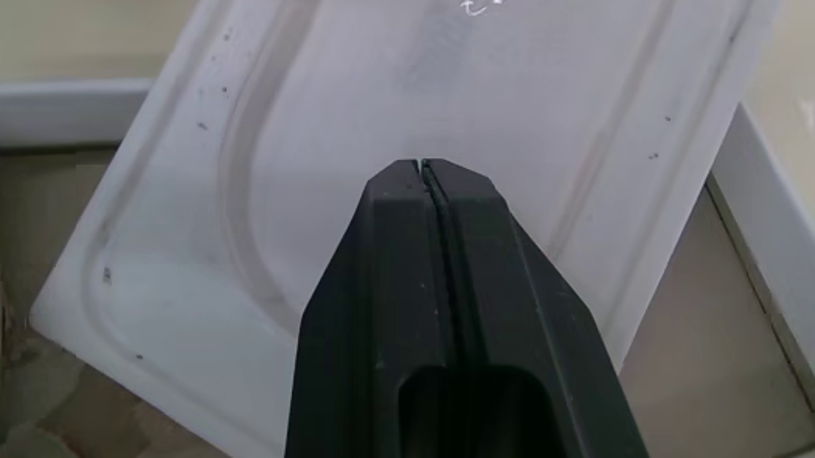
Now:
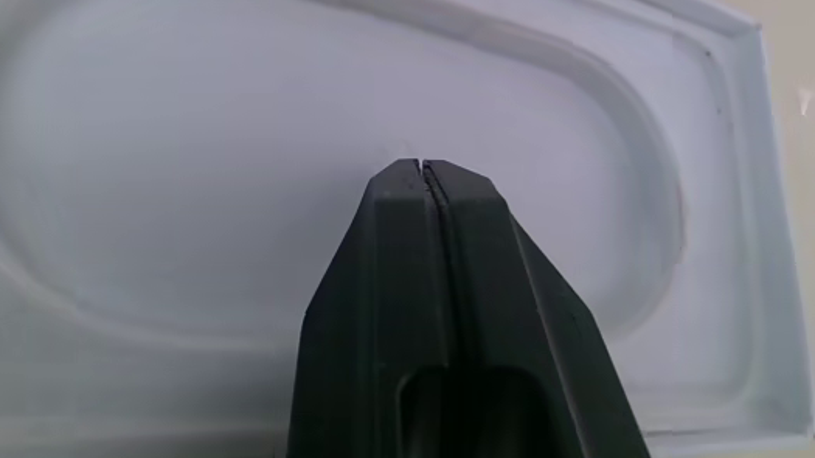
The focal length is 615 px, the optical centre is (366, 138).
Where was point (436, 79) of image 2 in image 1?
hidden
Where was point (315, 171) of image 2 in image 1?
hidden
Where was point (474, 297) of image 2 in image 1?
on the gripper
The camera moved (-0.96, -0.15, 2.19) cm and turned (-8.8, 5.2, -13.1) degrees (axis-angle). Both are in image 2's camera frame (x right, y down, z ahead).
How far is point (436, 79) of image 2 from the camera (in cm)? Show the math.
Same point in image 1: hidden, so can't triangulate
Depth by eye ≈ 11.6 cm
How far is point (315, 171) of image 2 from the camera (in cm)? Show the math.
Same point in image 1: hidden, so can't triangulate
Depth by eye ≈ 10.1 cm
